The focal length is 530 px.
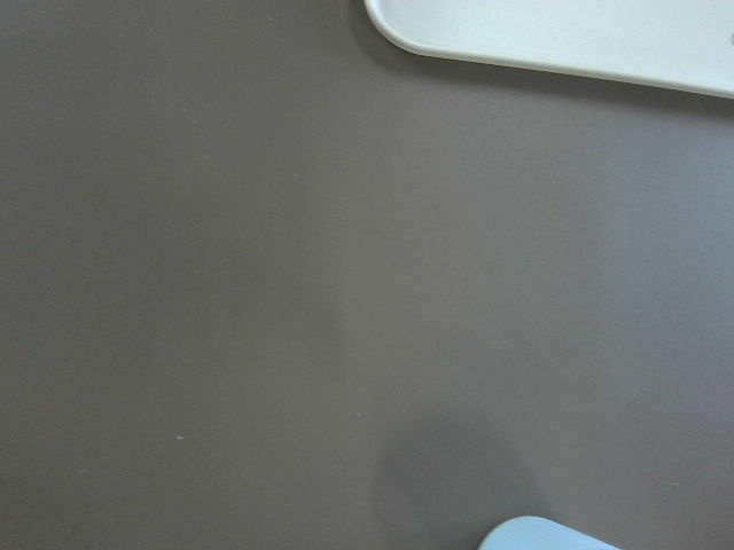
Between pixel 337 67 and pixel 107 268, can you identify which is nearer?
pixel 107 268

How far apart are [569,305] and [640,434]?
7.6 centimetres

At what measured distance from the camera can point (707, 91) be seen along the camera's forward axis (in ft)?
0.976

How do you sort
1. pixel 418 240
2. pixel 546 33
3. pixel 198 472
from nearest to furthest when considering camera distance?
pixel 198 472 < pixel 418 240 < pixel 546 33

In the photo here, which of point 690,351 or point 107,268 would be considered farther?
point 690,351

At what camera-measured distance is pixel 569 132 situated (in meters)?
0.291

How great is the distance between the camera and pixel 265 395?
0.256 m

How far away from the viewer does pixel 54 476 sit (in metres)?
0.240

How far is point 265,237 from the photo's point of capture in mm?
265

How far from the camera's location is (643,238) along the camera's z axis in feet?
0.947

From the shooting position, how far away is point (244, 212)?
0.869 feet

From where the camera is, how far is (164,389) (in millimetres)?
250

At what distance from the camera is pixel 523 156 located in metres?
0.286

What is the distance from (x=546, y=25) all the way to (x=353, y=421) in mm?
237

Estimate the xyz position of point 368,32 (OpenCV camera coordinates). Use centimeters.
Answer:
(0.1, -13.1, 28.4)

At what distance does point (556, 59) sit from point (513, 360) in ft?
0.543

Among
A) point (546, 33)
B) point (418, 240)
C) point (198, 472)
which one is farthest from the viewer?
point (546, 33)

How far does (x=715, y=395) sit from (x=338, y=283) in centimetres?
20.9

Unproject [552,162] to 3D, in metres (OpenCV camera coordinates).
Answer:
(0.099, -0.063, 0.288)

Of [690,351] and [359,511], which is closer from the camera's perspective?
[359,511]

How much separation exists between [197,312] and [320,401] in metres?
0.073

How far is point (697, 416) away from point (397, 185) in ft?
0.655

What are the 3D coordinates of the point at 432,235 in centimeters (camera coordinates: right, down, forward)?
(3.4, -2.2, 27.5)
